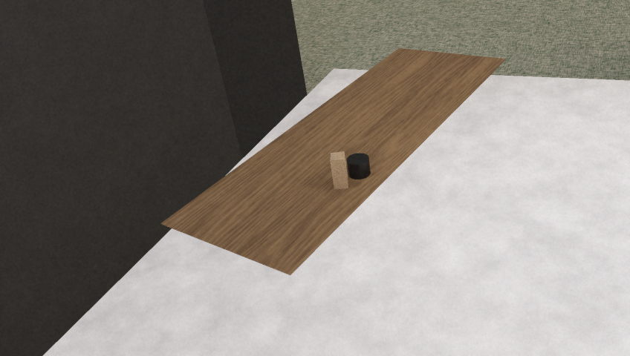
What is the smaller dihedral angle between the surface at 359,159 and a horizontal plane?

1°.

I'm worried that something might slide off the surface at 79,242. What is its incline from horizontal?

90°.

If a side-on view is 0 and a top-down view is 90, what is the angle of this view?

32°.

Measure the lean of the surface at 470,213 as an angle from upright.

90°.

